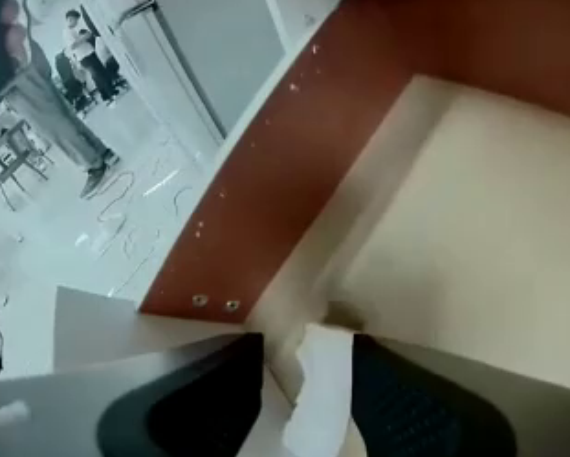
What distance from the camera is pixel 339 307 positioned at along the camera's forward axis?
194 millimetres

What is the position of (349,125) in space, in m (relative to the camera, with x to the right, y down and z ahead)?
(0.048, -0.077, 0.195)

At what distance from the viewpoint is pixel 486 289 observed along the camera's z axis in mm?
137

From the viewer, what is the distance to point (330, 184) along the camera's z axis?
215mm

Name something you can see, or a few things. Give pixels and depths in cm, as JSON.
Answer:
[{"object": "open desk drawer", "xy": [548, 239], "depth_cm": 11.9}]

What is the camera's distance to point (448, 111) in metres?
0.175

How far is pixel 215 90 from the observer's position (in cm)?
45.1

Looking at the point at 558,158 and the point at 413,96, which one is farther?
the point at 413,96

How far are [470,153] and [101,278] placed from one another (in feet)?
5.780

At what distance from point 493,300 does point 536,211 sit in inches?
2.30

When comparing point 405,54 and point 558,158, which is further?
point 405,54

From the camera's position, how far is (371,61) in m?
0.174

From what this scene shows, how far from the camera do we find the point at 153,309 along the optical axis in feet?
0.600

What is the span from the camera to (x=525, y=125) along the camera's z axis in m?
0.137

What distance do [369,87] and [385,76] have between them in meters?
0.019

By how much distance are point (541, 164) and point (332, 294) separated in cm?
16.7

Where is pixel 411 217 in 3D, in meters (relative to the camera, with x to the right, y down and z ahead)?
(0.086, -0.007, 0.177)

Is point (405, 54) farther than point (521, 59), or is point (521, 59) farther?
point (405, 54)
